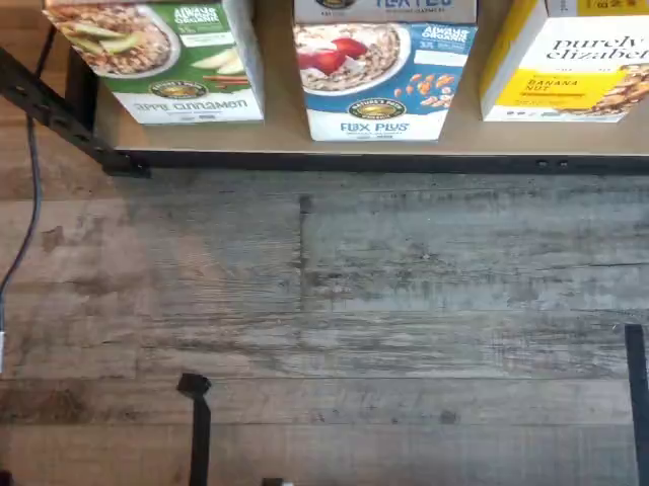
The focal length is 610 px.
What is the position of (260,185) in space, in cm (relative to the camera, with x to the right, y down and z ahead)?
(-8.2, -7.7, 68.6)

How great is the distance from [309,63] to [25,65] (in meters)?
0.439

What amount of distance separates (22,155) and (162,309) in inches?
9.59

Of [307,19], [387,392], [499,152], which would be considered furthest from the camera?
[387,392]

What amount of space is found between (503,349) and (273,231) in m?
0.279

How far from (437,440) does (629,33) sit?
419 mm

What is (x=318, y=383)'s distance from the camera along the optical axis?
0.654 meters

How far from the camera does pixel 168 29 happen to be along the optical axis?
0.439 metres

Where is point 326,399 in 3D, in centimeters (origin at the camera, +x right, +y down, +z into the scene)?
(-0.8, 15.5, 65.1)

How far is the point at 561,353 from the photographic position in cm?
64.5

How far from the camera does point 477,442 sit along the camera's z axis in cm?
63.8

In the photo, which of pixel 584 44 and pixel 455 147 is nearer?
pixel 584 44

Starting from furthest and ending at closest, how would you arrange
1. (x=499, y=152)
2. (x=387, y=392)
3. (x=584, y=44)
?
(x=387, y=392) → (x=499, y=152) → (x=584, y=44)

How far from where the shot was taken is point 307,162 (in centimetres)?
64.9

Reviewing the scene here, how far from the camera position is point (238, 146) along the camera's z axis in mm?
611

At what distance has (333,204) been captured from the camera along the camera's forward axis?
679 mm

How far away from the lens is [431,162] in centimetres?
63.6

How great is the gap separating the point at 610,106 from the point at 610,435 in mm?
330

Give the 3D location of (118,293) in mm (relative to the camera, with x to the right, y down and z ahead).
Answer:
(-237, 43, 677)

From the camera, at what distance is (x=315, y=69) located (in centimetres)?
46.2

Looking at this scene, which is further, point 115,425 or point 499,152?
point 115,425

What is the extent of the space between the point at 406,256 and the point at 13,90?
400mm

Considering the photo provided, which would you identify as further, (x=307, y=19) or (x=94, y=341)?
(x=94, y=341)
